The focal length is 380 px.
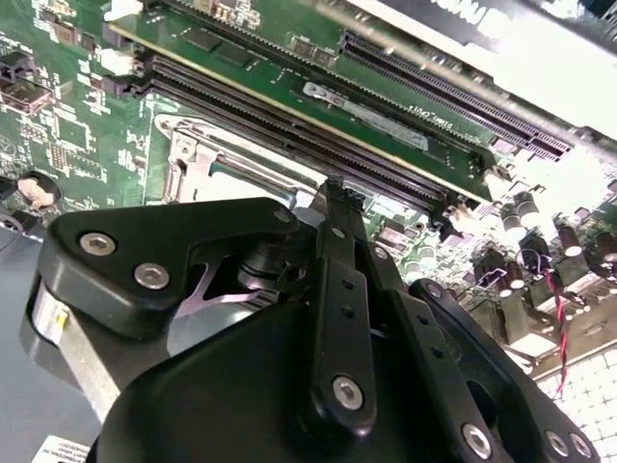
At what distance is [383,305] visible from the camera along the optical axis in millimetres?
99

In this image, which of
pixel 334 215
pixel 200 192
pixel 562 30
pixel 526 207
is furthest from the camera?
pixel 200 192

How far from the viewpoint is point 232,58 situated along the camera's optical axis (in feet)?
0.409

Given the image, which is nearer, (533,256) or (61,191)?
(533,256)

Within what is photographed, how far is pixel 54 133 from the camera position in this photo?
0.618ft

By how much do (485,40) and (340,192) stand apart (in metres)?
0.096

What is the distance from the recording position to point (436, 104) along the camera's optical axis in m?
0.142

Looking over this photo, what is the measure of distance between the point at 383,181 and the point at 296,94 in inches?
2.34

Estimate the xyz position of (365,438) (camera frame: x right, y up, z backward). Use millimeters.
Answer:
(10, -35, -64)

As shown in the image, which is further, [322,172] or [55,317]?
[322,172]

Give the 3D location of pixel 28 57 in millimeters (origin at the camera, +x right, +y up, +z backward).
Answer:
(-120, 74, -163)

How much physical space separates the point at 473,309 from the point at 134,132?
198 millimetres

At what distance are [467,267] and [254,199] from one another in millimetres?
129

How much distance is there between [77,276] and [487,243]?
0.170 metres

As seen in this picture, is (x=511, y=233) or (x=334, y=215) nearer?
(x=334, y=215)

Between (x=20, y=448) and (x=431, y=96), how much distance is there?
0.232 m

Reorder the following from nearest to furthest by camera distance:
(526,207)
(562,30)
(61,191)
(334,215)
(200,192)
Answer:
(562,30)
(334,215)
(526,207)
(200,192)
(61,191)

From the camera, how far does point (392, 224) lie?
18.1 cm

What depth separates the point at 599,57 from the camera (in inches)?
2.47

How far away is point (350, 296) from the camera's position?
0.086m

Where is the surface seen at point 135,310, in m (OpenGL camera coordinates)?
(-0.030, -0.014, -0.066)

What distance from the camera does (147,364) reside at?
6.8 cm

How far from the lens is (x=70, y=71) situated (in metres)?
0.163
